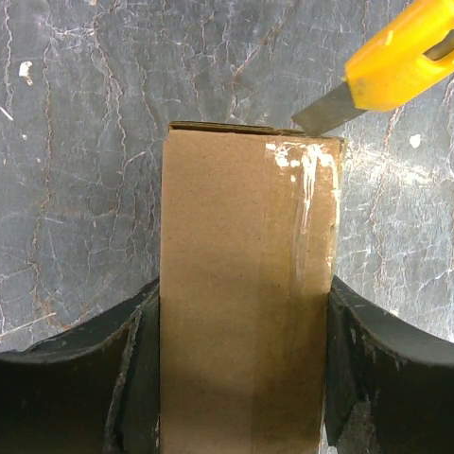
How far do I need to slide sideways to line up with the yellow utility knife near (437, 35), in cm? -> 3.7cm right
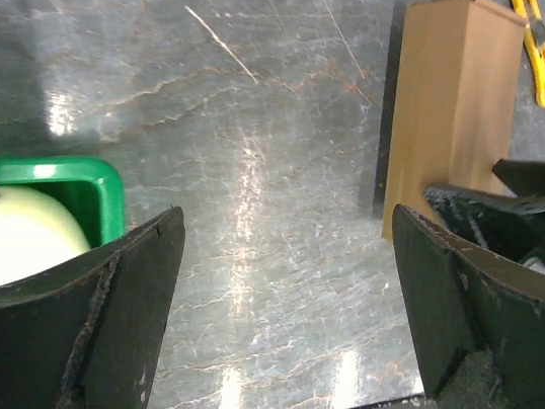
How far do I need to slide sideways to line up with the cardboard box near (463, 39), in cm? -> 11.7cm right
